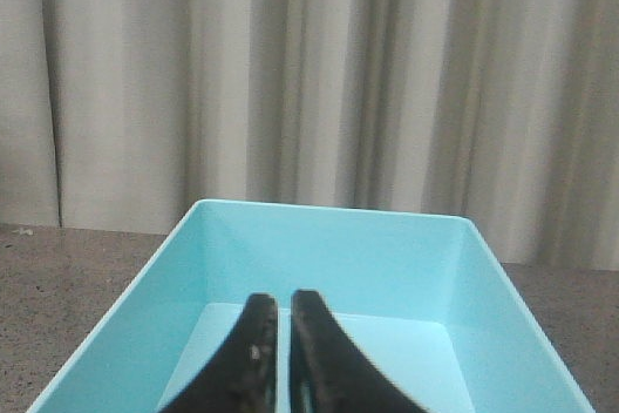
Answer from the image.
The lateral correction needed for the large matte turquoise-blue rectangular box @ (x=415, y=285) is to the right.
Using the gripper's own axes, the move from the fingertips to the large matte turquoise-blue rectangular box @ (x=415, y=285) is 12.5 cm right, 18.5 cm down and 36.0 cm forward.
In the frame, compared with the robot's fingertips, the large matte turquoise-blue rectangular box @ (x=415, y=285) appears higher.
